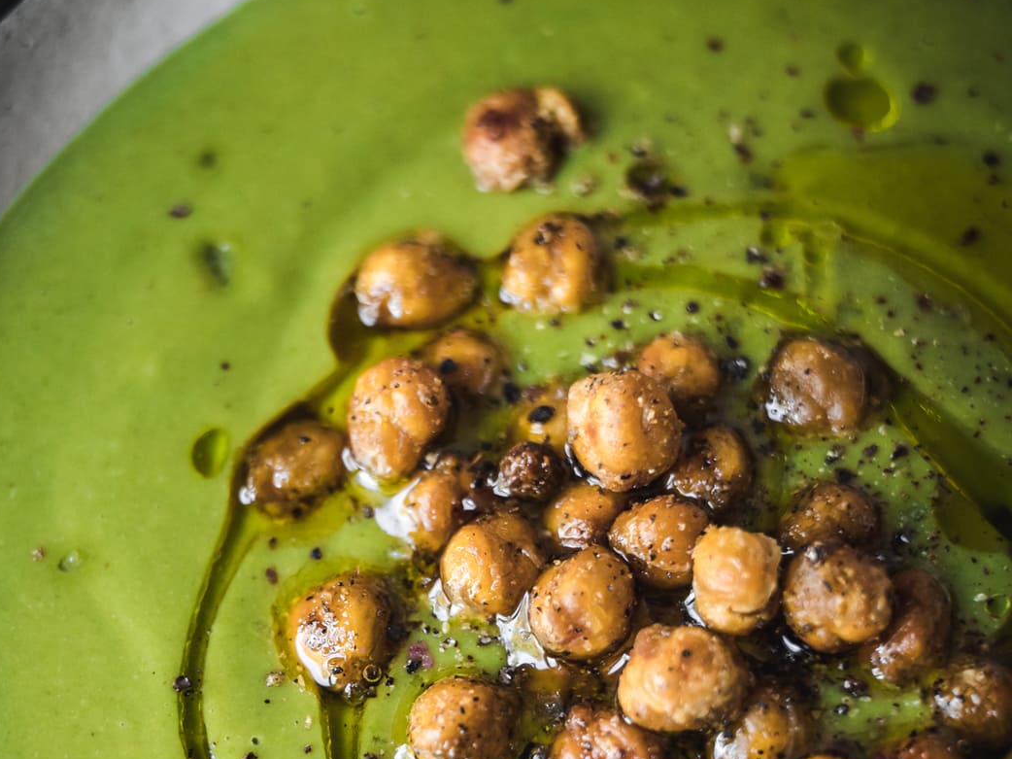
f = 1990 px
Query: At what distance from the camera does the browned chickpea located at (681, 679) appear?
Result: 6.4 inches from the camera.
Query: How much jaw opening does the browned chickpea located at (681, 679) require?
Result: Roughly 0.4 inches.
